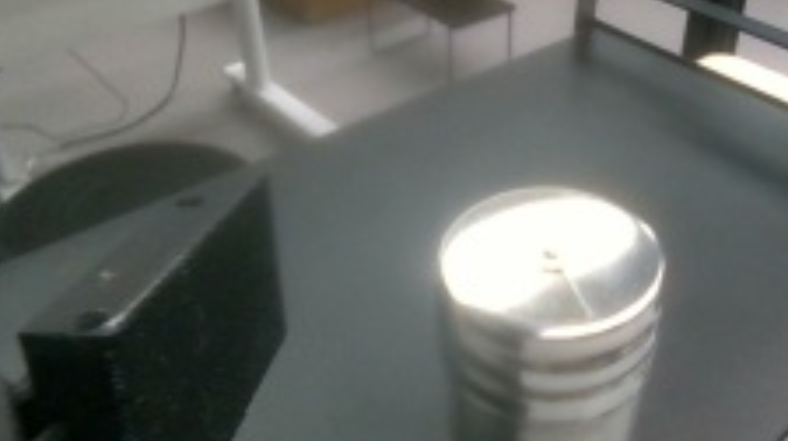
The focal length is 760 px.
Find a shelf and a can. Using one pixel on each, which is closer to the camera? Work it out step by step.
Shelf: pixel (747, 141), depth ≈ 30.9 cm
Can: pixel (551, 379), depth ≈ 12.4 cm
Compare the depths: 12.4 < 30.9
Answer: can
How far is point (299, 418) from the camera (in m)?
0.198
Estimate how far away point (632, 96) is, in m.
0.336
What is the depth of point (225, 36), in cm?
221.9
